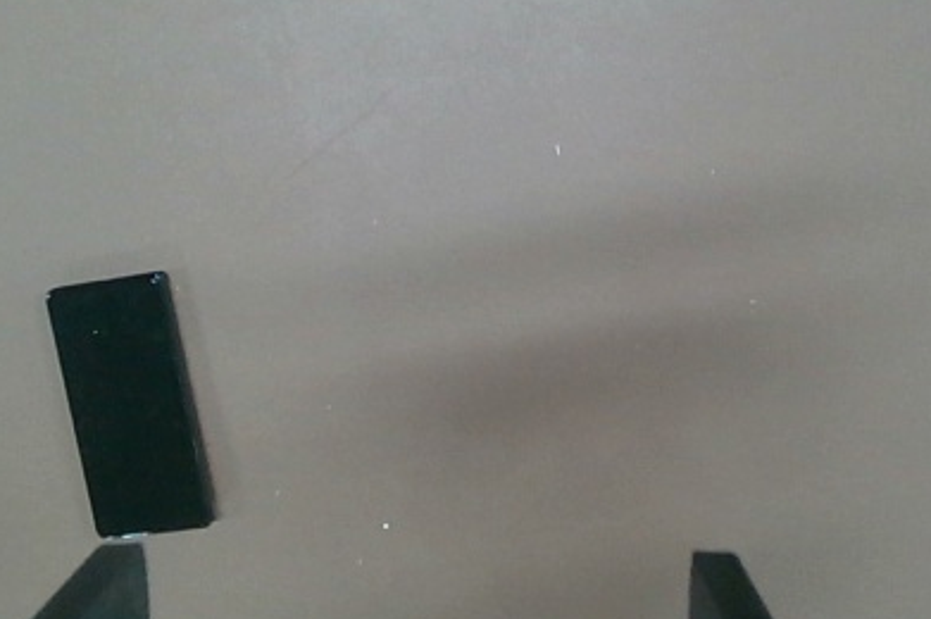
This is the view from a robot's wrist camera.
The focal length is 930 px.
**My fingers vs the black phone at 115,327: how far apart, left to right?
a: 20.7 centimetres right
b: 20.7 centimetres left**
b

**Say the depth of the black phone at 115,327.
a: 54.4 centimetres
b: 36.1 centimetres**
a

